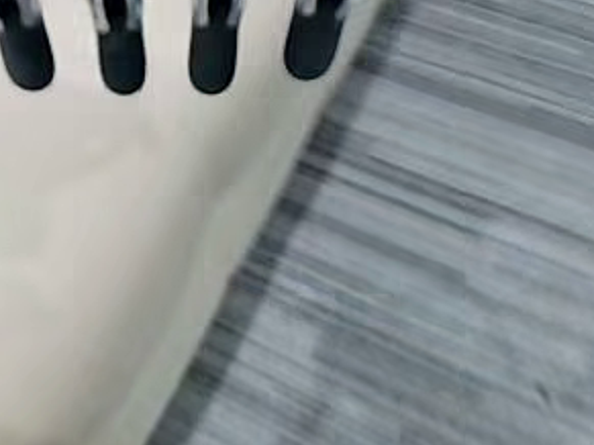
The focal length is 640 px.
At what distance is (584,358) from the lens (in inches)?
26.15

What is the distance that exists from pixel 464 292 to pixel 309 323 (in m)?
0.15

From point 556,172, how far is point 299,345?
12.85 inches

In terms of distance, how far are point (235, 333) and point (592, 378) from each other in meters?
0.33

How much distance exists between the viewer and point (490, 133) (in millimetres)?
755

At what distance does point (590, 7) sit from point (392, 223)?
0.36m

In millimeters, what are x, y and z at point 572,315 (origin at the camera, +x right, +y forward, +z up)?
(254, 680, -87)

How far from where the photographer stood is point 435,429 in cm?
63.5

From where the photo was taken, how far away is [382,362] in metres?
0.66

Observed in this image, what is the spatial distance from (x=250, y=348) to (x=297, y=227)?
0.14 metres

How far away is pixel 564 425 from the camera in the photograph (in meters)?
0.64

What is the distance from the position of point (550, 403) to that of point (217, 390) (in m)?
0.30

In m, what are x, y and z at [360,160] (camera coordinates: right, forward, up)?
(0.068, 0.741, 0.070)

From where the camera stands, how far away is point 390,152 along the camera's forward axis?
0.75 m

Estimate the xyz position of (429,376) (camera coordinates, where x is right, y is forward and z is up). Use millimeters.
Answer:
(121, 653, -145)

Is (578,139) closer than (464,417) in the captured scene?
No

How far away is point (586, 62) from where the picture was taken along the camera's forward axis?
79.1cm

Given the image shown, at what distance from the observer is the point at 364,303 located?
678 mm

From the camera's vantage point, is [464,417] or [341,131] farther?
[341,131]

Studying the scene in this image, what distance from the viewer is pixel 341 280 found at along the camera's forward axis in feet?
2.26
